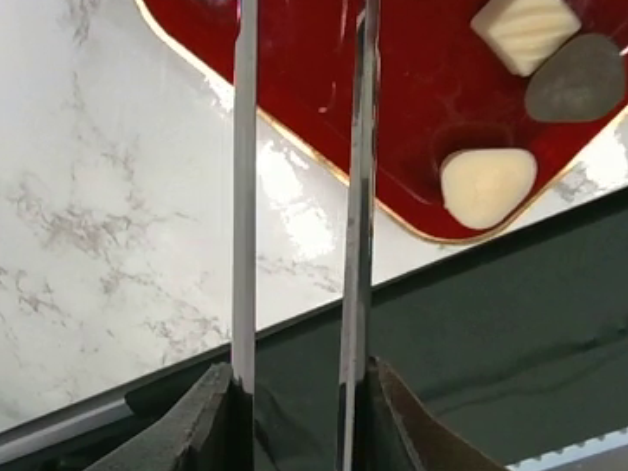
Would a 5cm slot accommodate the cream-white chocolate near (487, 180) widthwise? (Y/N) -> Y.
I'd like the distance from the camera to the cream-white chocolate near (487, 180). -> Depth: 24.9cm.
